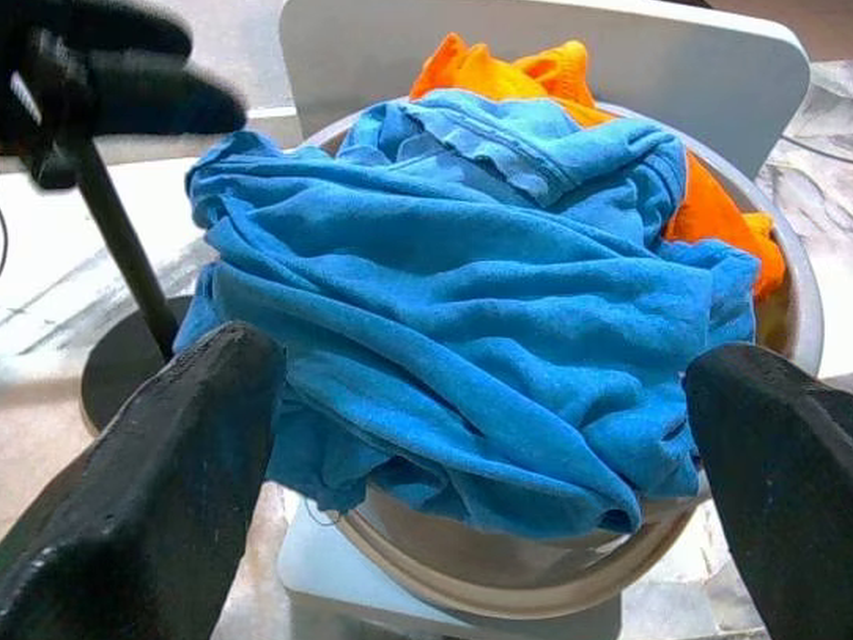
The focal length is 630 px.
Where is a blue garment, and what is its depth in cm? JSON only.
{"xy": [466, 294], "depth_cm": 25.4}
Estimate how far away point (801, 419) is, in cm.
7.2
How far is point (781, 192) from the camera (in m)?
1.308
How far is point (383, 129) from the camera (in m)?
0.312
